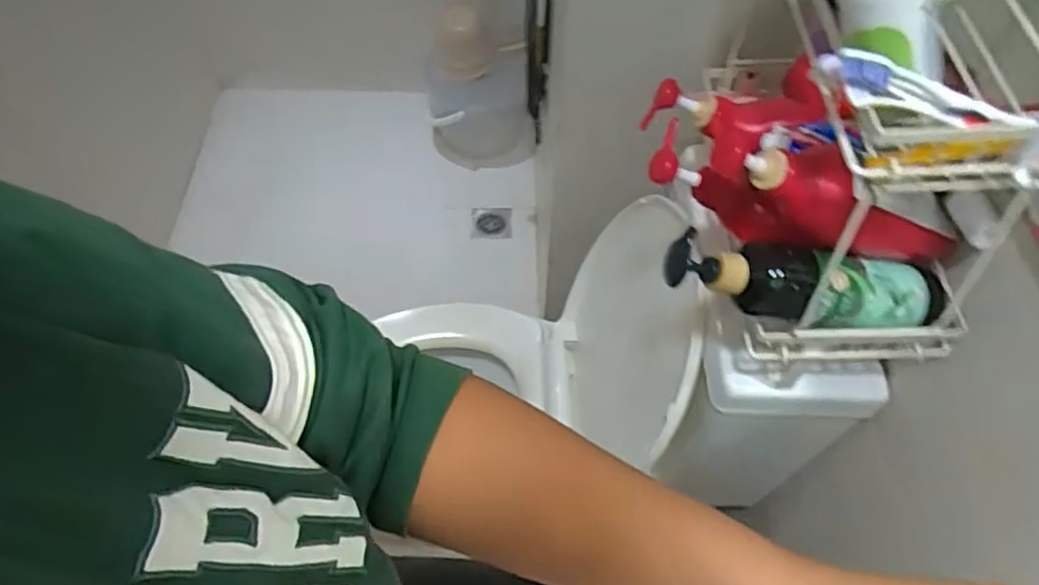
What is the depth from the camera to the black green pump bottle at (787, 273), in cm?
53.0
